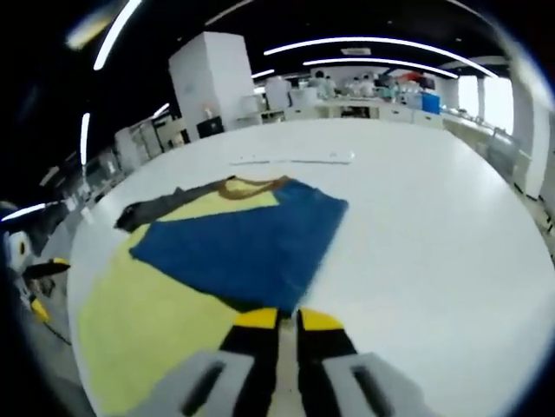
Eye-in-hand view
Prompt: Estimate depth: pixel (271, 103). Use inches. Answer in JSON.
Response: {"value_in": 80.5}

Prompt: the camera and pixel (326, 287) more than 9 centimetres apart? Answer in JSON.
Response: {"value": true}

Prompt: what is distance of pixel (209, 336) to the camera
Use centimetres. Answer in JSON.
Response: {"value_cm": 11.7}

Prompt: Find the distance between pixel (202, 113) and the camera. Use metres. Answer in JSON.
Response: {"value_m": 2.342}

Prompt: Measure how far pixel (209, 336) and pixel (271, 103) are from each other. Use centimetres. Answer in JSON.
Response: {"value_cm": 255.7}

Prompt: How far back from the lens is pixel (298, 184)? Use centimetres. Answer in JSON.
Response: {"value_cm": 26.8}

